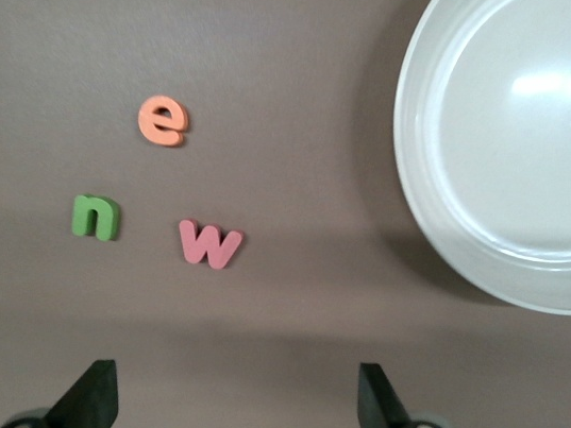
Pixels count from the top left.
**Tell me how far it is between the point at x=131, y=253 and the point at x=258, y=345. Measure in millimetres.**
95 mm.

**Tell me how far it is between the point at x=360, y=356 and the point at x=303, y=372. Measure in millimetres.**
36 mm.

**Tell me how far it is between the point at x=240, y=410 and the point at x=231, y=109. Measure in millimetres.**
183 mm.

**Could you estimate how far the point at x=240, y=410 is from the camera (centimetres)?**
25.3 cm.

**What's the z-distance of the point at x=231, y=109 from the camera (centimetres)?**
22.8 cm.

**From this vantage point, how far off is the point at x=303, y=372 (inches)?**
9.8 in.

